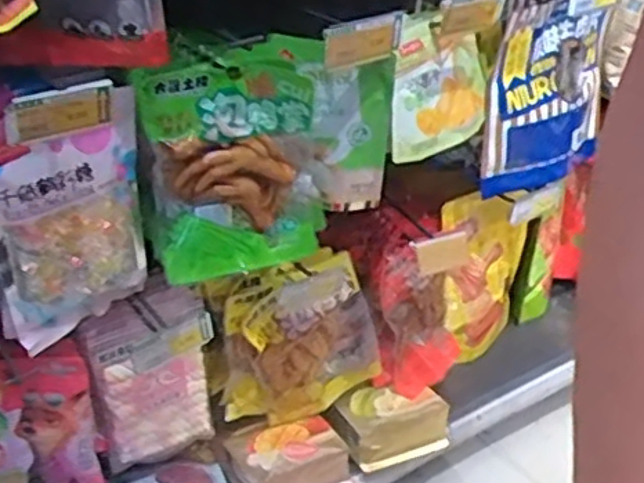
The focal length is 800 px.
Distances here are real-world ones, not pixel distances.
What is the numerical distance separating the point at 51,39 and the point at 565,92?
0.695 m

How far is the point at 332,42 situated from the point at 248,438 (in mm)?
563

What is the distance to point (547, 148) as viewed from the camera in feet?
3.625

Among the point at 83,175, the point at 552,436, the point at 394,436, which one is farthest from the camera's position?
the point at 552,436

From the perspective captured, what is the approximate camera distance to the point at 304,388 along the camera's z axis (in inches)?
42.01

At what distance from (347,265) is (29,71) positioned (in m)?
0.435

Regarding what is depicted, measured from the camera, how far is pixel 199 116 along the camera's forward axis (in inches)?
31.16

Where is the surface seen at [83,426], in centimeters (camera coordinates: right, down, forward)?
(-26.6, 20.7, 87.4)

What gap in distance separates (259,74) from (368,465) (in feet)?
1.856

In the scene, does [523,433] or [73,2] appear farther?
[523,433]

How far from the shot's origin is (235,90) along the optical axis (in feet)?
2.600

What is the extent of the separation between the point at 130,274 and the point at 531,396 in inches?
28.05

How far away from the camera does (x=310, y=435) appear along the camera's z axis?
1.072 meters

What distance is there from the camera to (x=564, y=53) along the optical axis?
3.543 feet

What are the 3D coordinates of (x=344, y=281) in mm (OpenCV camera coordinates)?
(28, 50, 996)

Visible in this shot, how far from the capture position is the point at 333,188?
91.2cm

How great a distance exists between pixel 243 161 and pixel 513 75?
0.410 meters

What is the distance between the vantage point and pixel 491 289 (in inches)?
49.85

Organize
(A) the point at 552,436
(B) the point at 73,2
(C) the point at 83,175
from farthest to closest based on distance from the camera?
(A) the point at 552,436
(C) the point at 83,175
(B) the point at 73,2

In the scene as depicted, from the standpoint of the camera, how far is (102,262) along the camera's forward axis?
81.3 centimetres

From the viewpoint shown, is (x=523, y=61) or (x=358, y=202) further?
(x=523, y=61)

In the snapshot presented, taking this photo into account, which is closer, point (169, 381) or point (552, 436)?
point (169, 381)

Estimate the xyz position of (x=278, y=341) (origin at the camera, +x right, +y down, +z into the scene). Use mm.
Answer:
(-55, 125, 997)
